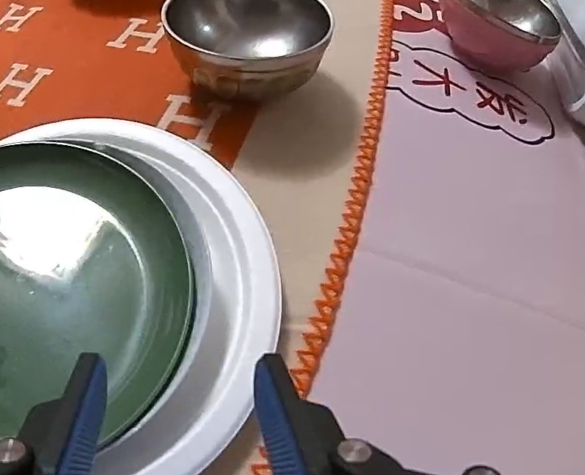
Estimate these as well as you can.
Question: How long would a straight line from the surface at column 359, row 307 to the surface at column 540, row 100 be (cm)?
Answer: 28.3 centimeters

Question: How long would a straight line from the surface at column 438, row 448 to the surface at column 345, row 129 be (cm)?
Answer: 19.9 centimeters

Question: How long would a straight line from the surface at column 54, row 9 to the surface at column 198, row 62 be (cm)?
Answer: 22.4 centimeters

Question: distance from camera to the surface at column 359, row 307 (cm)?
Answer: 22.7 centimeters

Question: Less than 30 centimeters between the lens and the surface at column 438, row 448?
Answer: Yes

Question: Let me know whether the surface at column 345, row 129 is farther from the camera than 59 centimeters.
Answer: No

